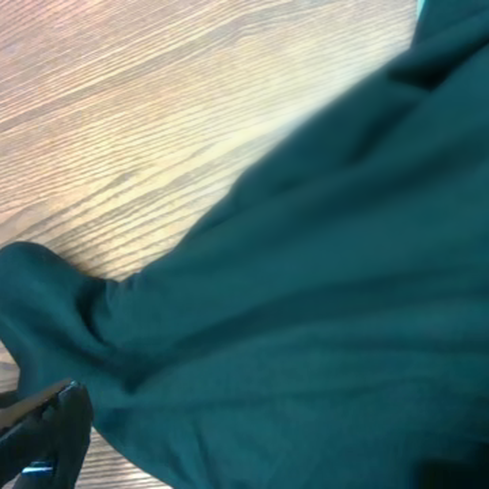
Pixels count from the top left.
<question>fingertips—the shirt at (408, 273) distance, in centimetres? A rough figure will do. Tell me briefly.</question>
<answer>Approximately 18 cm.</answer>
